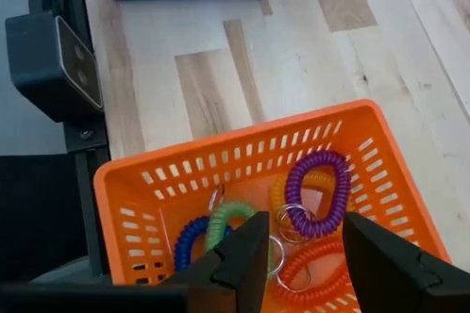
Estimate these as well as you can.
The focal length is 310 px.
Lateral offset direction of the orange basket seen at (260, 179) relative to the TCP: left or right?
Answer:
From what I can see, left.
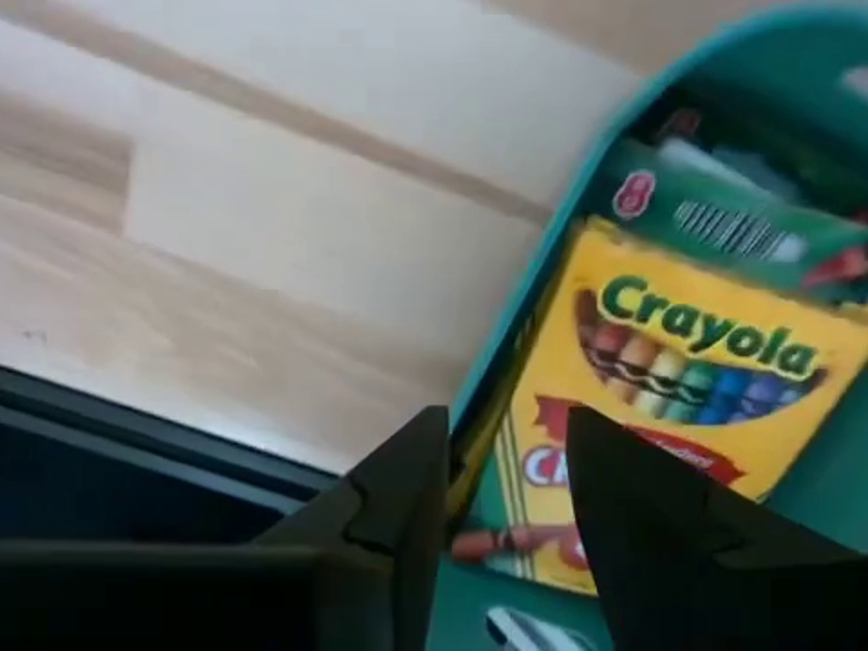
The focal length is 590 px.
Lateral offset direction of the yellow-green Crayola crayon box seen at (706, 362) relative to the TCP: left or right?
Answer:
From what I can see, right.
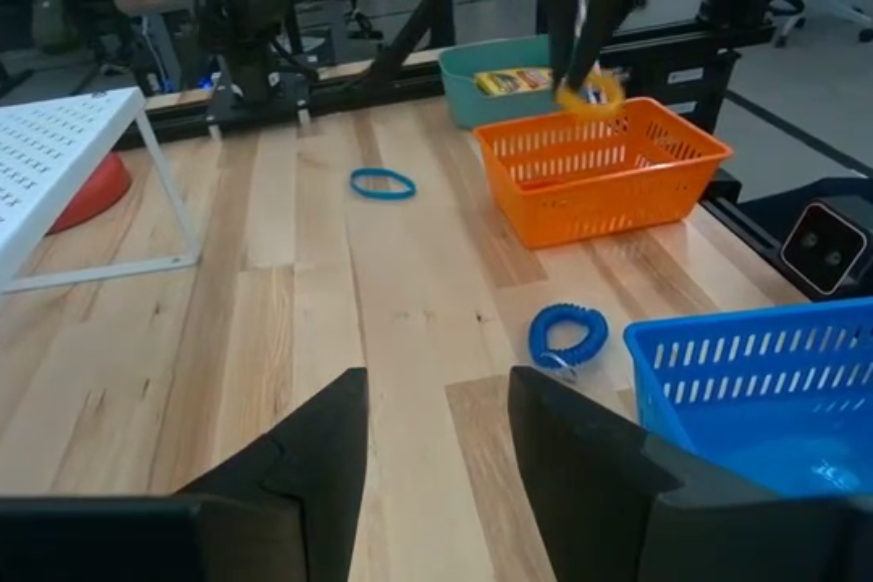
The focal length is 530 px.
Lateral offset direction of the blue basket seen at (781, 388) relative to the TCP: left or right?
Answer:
From what I can see, right.
